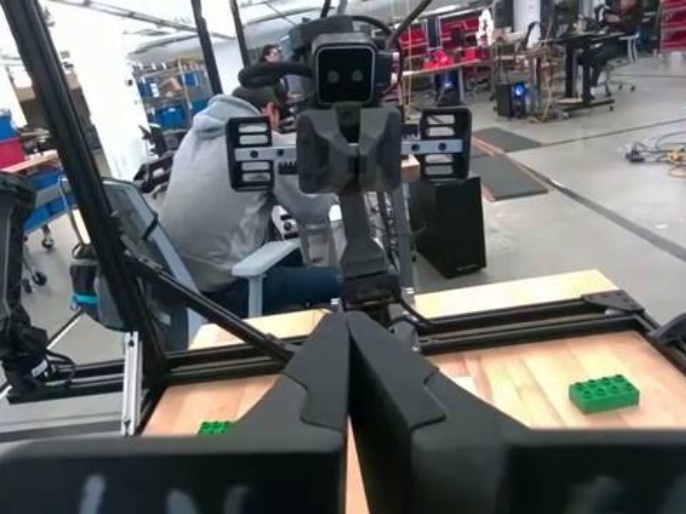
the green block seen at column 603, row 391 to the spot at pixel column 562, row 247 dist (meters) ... 2.39
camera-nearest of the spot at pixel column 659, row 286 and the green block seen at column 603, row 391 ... green block seen at column 603, row 391
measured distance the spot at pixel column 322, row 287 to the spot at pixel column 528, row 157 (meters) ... 3.84
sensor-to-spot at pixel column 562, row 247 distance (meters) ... 2.75
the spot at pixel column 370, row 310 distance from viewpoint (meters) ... 0.69
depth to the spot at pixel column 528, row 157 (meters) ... 4.60
